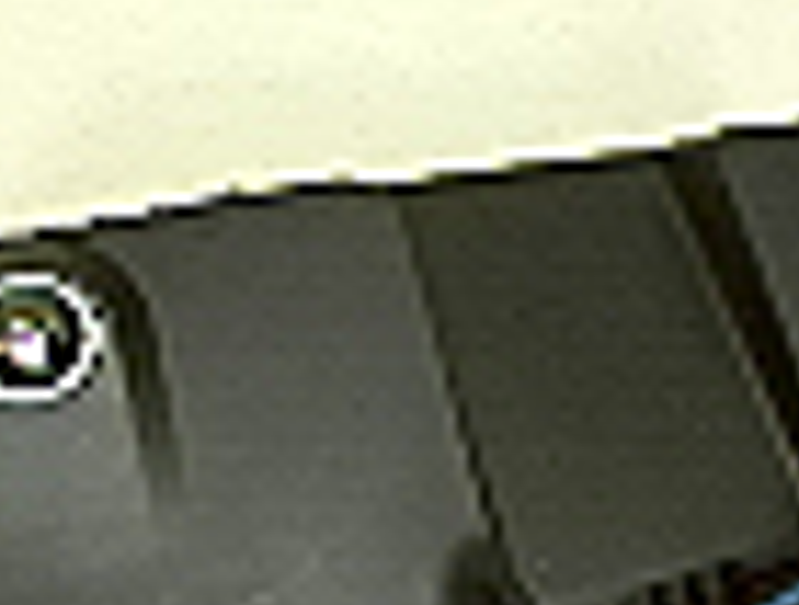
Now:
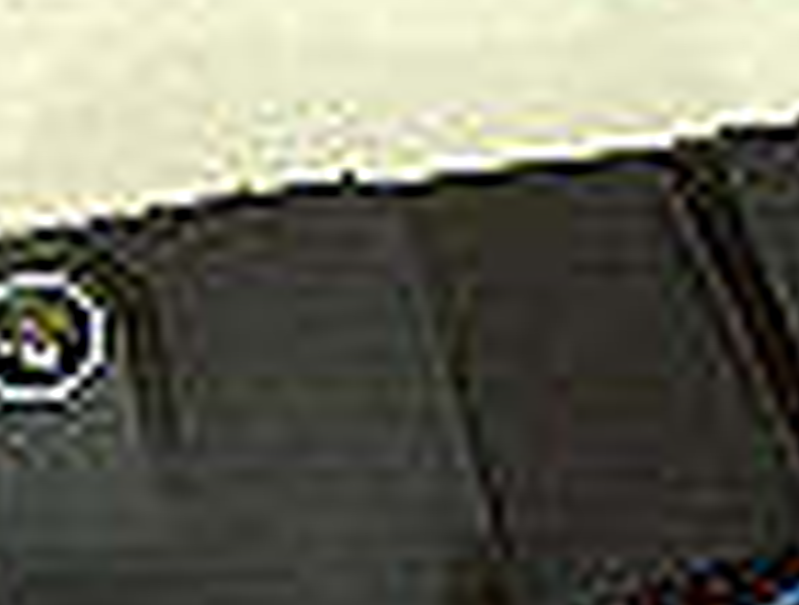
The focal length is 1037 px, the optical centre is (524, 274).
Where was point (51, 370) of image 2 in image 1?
[41, 370]
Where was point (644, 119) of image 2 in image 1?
[636, 122]
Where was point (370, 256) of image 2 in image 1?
[365, 257]
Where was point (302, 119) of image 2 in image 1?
[294, 122]
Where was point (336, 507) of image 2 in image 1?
[332, 508]
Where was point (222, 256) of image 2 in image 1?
[216, 257]
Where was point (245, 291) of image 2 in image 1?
[239, 291]
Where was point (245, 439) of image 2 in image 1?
[239, 440]
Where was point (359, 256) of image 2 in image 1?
[354, 257]
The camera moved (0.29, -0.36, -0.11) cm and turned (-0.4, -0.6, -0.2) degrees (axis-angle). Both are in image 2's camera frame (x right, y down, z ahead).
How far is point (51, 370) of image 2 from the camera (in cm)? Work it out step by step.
In image 1: (41, 370)
Lens distortion: small
With the camera's turn undone = (41, 370) rotated by (0.4, 0.6, 0.2) degrees = (54, 361)
Parallax in y = 361 − 370 = -9 px, too small to triangulate
Estimated depth ≈ 43.2 cm
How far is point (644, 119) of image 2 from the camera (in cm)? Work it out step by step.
In image 1: (636, 122)
Lens distortion: small
With the camera's turn undone = (636, 122) rotated by (0.4, 0.6, 0.2) degrees = (648, 115)
Parallax in x = 648 − 644 = 4 px, too small to triangulate
Estimated depth ≈ 92.0 cm
